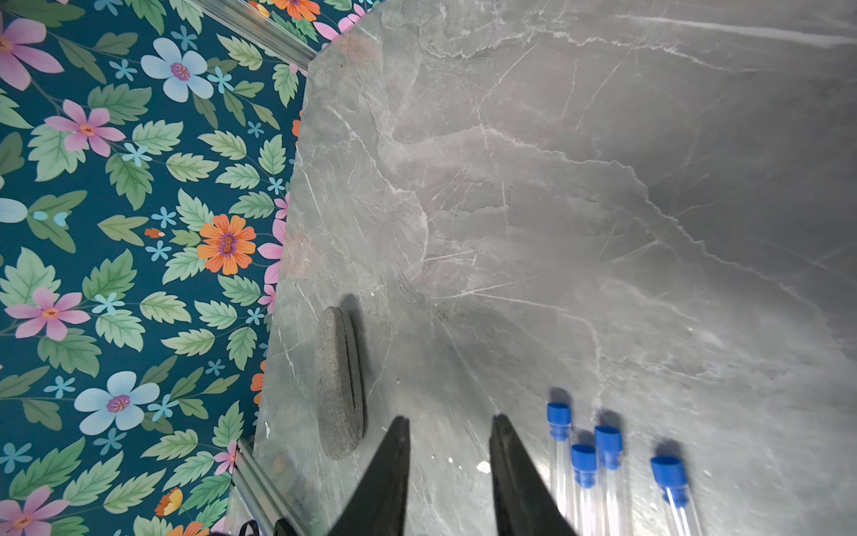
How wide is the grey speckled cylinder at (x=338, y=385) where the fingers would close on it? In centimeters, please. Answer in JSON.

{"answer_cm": 5.5}

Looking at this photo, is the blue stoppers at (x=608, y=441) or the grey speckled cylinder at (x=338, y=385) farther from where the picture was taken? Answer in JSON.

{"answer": "grey speckled cylinder"}

